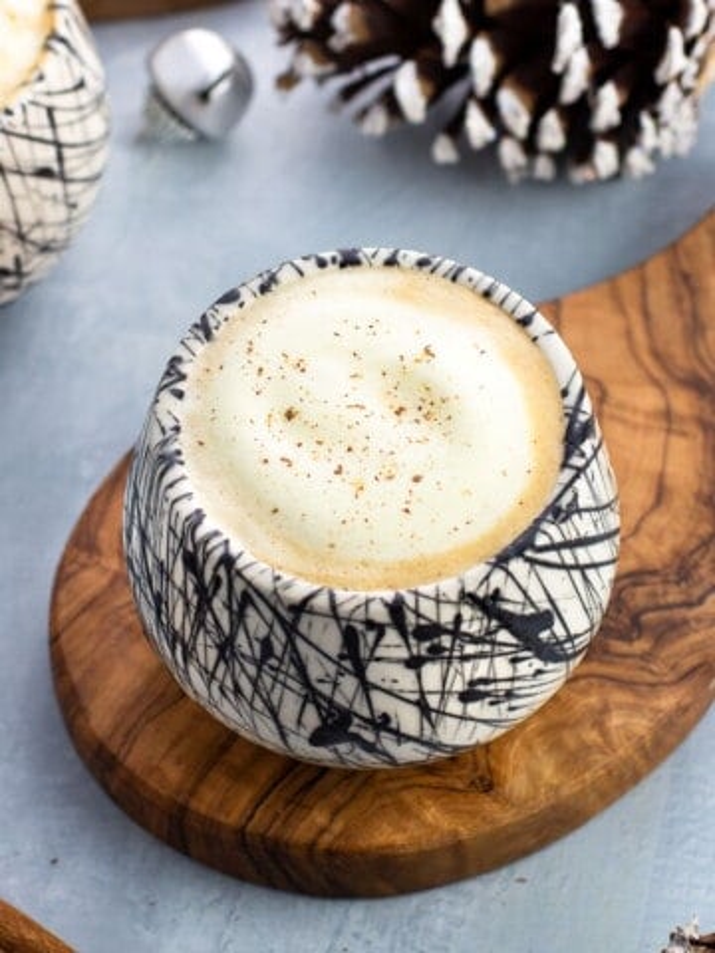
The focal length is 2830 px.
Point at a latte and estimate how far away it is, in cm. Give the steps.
Position in the image: (370, 429)
Edge pixels: (179, 421), (561, 433)
Apparent size = √((561 − 179)² + (433 − 421)²) = 382 px
True size ≈ 7.1 cm
Depth = focal length × true size ÷ apparent size = 2830 × 7.1 ÷ 382 = 52.6 cm
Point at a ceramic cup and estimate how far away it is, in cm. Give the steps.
Position in the image: (370, 636)
Edge pixels: (132, 584), (608, 588)
Apparent size = √((608 − 132)² + (588 − 584)²) = 476 px
True size ≈ 8.8 cm
Depth = focal length × true size ÷ apparent size = 2830 × 8.8 ÷ 476 = 52.3 cm
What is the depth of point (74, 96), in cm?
62.0
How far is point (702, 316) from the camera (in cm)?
63.3
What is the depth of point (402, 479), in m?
0.522
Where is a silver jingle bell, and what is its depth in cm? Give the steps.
Position in the image: (195, 86)
Edge pixels: (173, 139), (217, 34)
Apparent size = √((217 − 173)² + (139 − 34)²) = 114 px
True size ≈ 2.9 cm
Depth = focal length × true size ÷ apparent size = 2830 × 2.9 ÷ 114 = 72.0 cm
